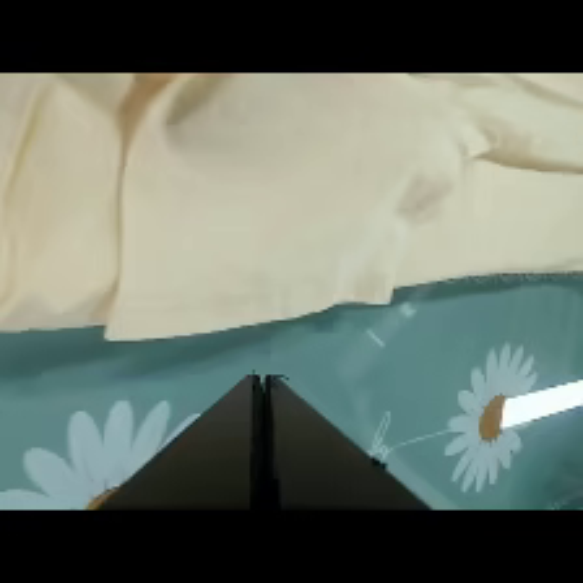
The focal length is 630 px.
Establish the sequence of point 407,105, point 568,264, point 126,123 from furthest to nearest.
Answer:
point 568,264 → point 407,105 → point 126,123

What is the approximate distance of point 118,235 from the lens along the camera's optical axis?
0.850 feet

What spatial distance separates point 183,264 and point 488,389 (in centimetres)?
29.3

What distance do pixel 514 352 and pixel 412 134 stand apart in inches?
8.64

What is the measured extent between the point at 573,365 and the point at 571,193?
0.544ft

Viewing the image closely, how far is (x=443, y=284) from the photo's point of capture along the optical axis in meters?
0.41

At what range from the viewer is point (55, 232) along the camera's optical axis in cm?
24.3

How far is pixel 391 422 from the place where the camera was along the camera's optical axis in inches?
16.05

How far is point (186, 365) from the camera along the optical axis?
295mm

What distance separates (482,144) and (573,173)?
122mm

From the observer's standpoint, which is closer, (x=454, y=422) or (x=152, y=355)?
(x=152, y=355)

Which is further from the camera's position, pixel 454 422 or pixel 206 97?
pixel 454 422

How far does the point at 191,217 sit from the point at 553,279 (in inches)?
13.41

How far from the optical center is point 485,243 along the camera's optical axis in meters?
0.42

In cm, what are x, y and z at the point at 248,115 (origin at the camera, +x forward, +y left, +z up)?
(28.4, 1.0, 8.5)

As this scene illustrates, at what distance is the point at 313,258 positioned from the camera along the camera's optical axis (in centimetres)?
32.9

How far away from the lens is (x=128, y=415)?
0.28m

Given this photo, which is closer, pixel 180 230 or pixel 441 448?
pixel 180 230

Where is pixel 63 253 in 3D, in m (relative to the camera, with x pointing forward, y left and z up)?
(0.247, 0.082, 0.019)

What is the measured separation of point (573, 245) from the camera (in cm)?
49.9

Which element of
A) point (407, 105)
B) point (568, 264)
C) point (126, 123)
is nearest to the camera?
point (126, 123)

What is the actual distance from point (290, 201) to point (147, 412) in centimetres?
12.3

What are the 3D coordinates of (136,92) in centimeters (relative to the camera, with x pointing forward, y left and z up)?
(25.0, 5.4, 8.4)
